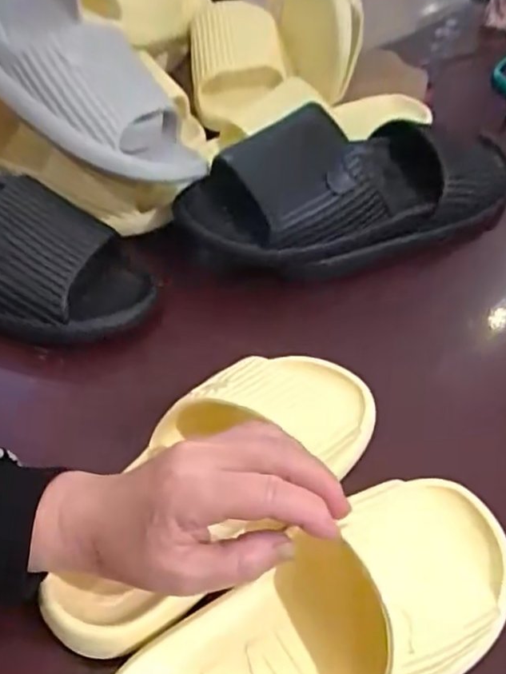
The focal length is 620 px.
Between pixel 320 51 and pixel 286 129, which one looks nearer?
pixel 286 129

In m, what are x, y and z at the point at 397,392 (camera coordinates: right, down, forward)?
(0.145, 0.060, 0.652)

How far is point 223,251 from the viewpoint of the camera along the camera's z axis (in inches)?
20.97

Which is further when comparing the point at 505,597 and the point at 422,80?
the point at 422,80

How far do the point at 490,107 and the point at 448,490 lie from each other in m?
0.623

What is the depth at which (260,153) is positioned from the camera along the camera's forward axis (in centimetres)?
52.7

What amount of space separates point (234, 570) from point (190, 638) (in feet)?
0.225

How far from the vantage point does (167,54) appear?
0.763m

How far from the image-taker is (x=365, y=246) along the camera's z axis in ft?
1.833

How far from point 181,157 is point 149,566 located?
36.7 cm

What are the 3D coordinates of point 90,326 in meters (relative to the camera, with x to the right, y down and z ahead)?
(-0.122, -0.007, 0.465)

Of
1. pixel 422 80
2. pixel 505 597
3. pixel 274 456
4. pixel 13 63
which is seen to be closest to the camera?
pixel 274 456

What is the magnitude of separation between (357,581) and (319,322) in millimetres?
304

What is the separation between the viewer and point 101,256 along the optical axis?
47.2 centimetres

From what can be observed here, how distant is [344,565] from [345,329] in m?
0.306

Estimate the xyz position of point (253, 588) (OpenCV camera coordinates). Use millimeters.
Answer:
(1, 139, 332)

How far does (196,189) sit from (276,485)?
33.1 cm

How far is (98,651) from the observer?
300 mm

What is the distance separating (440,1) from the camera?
111.9 centimetres

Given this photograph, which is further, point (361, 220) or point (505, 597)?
point (361, 220)

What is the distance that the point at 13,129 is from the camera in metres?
0.576

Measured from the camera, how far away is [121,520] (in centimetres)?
27.9

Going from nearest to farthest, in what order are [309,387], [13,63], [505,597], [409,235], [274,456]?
[274,456] → [505,597] → [309,387] → [13,63] → [409,235]
